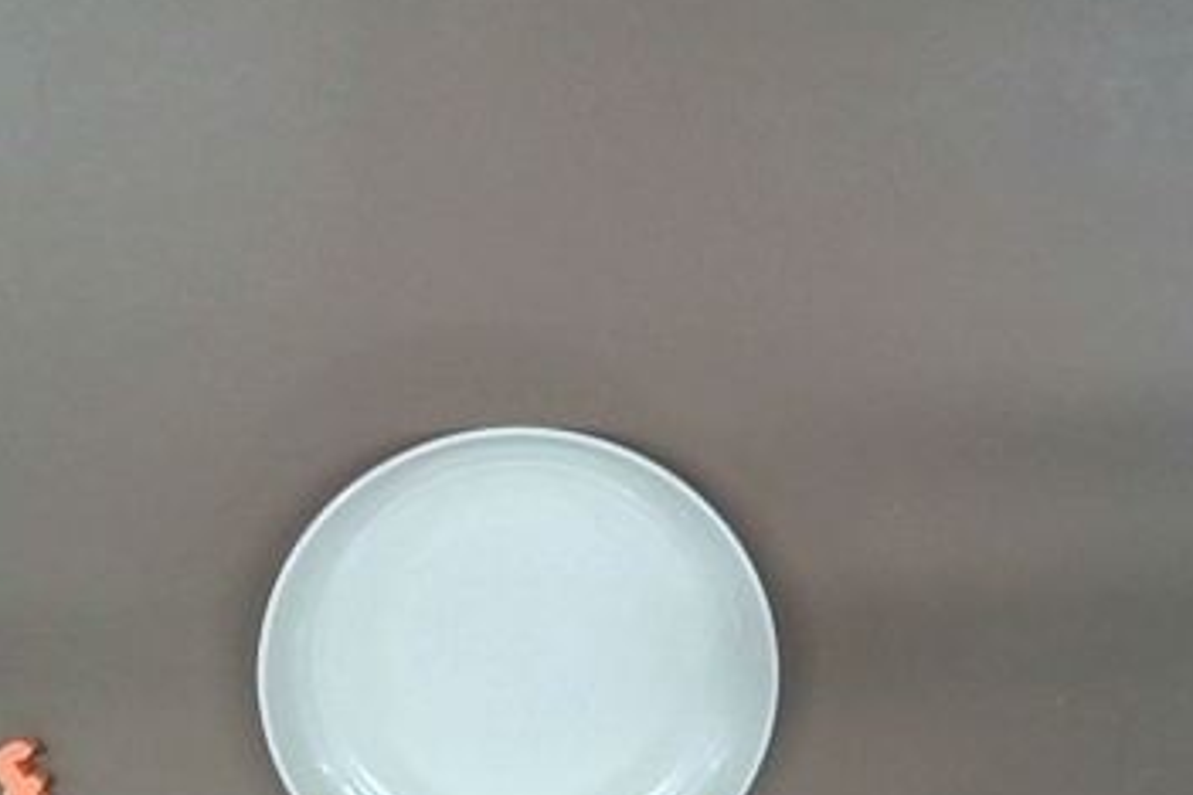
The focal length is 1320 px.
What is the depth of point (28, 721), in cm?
52.3
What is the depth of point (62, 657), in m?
0.52
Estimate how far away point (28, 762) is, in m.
0.52
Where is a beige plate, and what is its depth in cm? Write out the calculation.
Pixel: (521, 670)
Edge pixels: (256, 676), (780, 676)
Size in the image = 780 - 256 = 524 px
Actual size ≈ 19.9 cm
Distance = focal length · actual size / size in the image = 1320 · 19.9 / 524 = 50.1 cm
